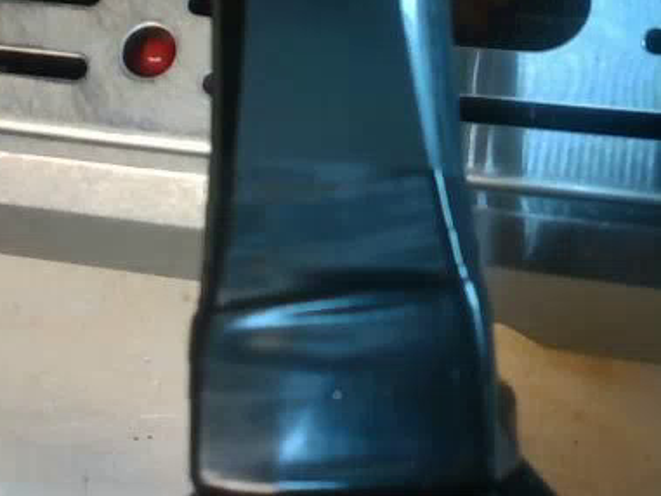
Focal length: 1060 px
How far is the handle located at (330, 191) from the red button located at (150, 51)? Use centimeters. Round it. 13
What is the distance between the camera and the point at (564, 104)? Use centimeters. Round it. 19
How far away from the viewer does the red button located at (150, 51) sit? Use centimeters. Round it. 21
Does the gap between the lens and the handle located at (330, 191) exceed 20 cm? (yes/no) no
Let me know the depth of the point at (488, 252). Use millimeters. 194
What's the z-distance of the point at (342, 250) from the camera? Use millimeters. 91
